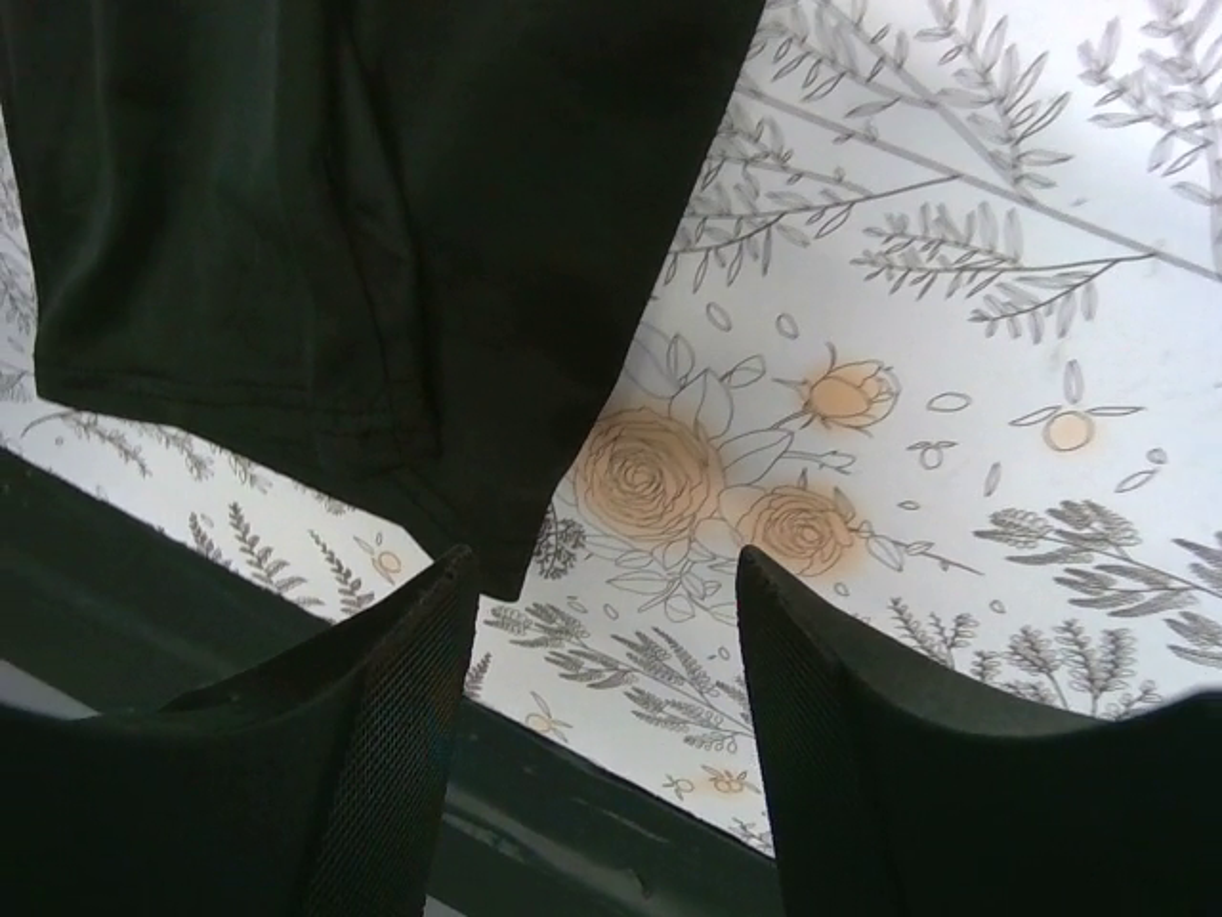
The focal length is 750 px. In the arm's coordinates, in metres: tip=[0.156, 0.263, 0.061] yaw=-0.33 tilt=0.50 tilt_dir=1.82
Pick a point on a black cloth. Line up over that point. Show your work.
Black cloth: pixel (350, 239)
Spot straight below the gripper: (664, 459)
Offset right in the image ≈ -0.072 m
Offset up in the image ≈ 0.055 m
Image right, in the arm's axes = (cos(yaw), sin(yaw)) = (cos(-0.33), sin(-0.33)) = (0.946, -0.324)
Image up, in the arm's axes = (-sin(yaw), cos(yaw)) = (0.324, 0.946)
Move = offset right × image right + offset up × image up = -0.072 × (0.946, -0.324) + 0.055 × (0.324, 0.946) = (-0.050, 0.075) m
Target = tip + move = (0.156, 0.263) + (-0.050, 0.075) = (0.106, 0.338) m
Length of the move = √((-0.050)² + 0.075²) = 0.090 m
Lined up already (within 0.02 m)? 0.090 ≥ 0.02, so no
